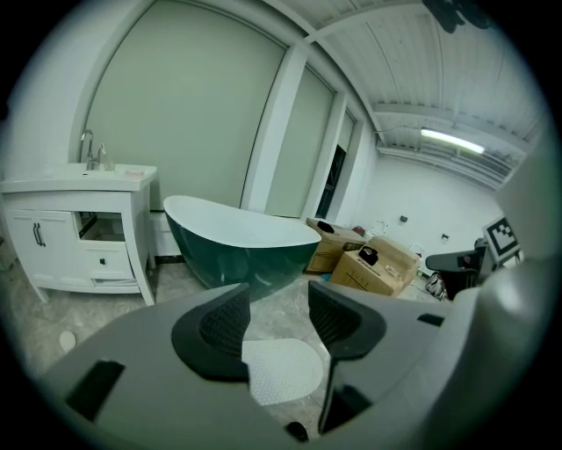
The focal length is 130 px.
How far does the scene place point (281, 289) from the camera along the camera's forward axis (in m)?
1.129

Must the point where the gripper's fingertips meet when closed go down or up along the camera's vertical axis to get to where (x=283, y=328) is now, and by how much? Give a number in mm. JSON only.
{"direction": "down", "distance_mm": 680}

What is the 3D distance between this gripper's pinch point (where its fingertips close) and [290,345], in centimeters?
90.7

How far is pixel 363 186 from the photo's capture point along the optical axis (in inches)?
110.05

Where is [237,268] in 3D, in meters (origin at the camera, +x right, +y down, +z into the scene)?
(-0.204, 0.223, 0.604)

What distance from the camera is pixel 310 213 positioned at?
1937mm

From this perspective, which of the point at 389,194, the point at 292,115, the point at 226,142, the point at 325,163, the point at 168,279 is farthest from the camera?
the point at 389,194

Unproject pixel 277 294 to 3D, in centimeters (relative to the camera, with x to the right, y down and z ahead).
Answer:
(-2.5, 62.7, 105.8)

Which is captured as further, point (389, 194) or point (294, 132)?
point (389, 194)

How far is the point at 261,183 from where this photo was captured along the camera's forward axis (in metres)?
1.263

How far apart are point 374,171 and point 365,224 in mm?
1441

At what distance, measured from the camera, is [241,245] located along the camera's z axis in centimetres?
54.1

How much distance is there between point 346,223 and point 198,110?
3.200 meters

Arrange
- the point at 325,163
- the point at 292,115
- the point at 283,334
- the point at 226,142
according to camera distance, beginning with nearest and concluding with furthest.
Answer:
the point at 283,334
the point at 226,142
the point at 292,115
the point at 325,163

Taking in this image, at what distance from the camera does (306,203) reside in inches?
77.14

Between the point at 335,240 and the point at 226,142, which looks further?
the point at 335,240

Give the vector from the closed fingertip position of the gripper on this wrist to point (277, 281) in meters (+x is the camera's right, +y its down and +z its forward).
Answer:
(-0.023, 0.387, 0.820)

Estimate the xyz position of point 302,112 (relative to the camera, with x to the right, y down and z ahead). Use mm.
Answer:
(275, -1343, 1333)

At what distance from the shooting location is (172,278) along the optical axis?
849 millimetres

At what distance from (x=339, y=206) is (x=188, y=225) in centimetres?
251.4

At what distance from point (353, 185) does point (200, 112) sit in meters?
2.710

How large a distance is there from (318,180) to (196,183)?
1.532m

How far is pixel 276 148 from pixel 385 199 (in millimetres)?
3169

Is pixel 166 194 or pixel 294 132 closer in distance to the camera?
pixel 166 194

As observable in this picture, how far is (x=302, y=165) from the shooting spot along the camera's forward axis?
1660mm

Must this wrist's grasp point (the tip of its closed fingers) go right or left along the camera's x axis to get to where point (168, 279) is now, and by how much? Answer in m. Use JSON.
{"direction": "left", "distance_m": 0.894}

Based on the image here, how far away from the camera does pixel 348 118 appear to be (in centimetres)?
194.6
